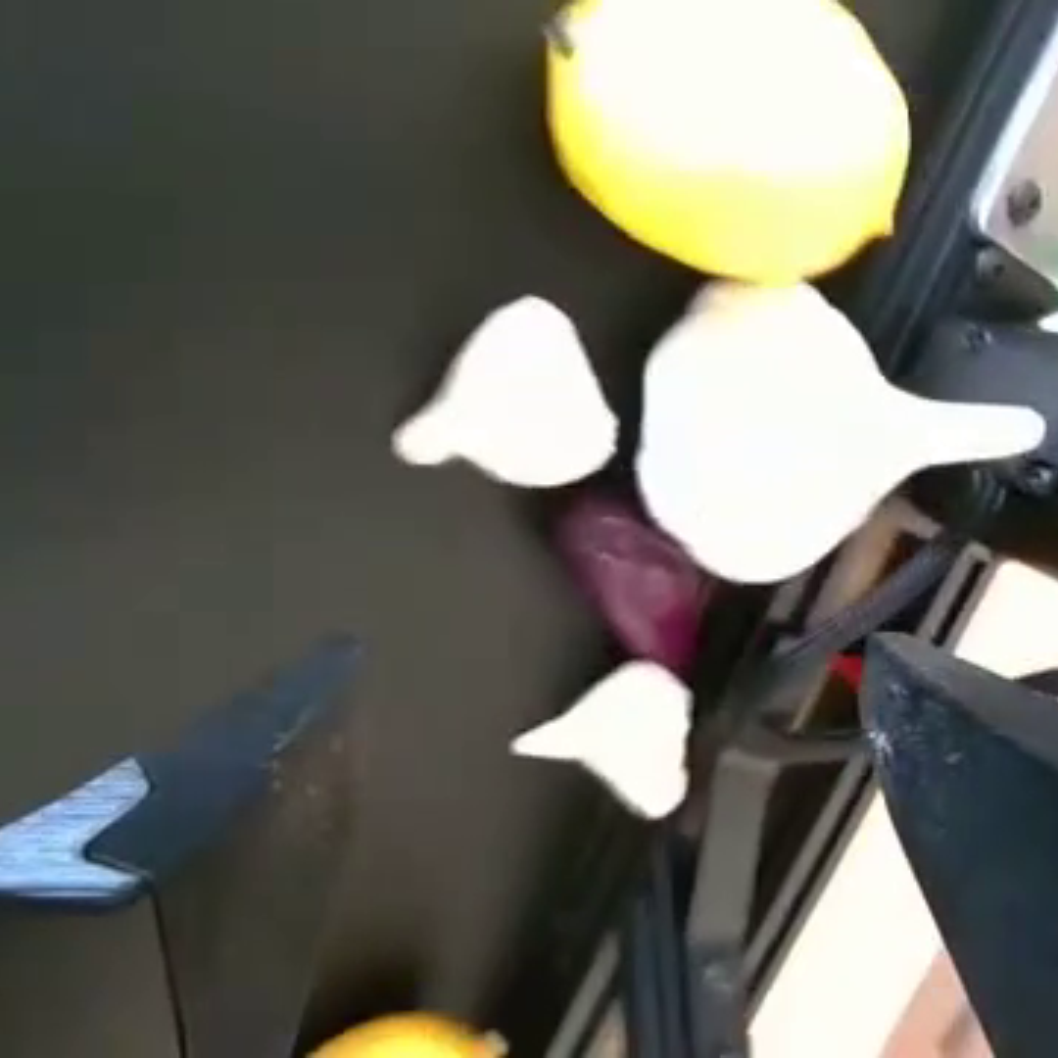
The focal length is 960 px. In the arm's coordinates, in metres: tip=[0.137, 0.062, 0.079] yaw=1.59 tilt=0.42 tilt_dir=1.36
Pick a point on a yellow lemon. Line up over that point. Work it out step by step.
Yellow lemon: at (727, 113)
Going straight down, the gripper lands at: (411, 426)
Error right in the picture ≈ 0.046 m
Error up in the picture ≈ 0.058 m
Picture right, in the arm's axes = (cos(yaw), sin(yaw)) = (cos(1.59), sin(1.59)) = (-0.019, 1.000)
Picture up, in the arm's axes = (-sin(yaw), cos(yaw)) = (-1.000, -0.019)
Move = error right · picture right + error up · picture up = 0.046 · (-0.019, 1.000) + 0.058 · (-1.000, -0.019) = (-0.059, 0.045) m
New position = tip + move = (0.137, 0.062) + (-0.059, 0.045) = (0.078, 0.107) m
Length of the move = √((-0.059)² + 0.045²) = 0.074 m
Lined up before moving (within 0.02 m)? 0.074 ≥ 0.02, so no
